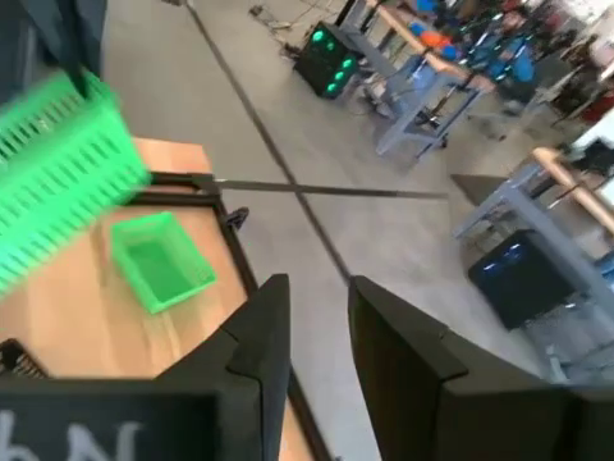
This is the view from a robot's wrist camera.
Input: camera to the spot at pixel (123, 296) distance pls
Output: Approx. 0.60 metres
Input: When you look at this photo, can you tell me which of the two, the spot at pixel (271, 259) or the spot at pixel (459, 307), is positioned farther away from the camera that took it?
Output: The spot at pixel (459, 307)
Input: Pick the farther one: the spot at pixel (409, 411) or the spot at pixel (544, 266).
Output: The spot at pixel (544, 266)
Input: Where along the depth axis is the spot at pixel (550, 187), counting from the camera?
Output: Approx. 3.03 metres
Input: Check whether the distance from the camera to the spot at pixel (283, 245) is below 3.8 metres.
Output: Yes
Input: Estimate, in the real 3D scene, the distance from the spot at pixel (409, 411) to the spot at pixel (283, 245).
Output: Approx. 2.21 metres
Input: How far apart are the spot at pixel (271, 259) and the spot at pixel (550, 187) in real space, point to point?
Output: Approx. 2.14 metres
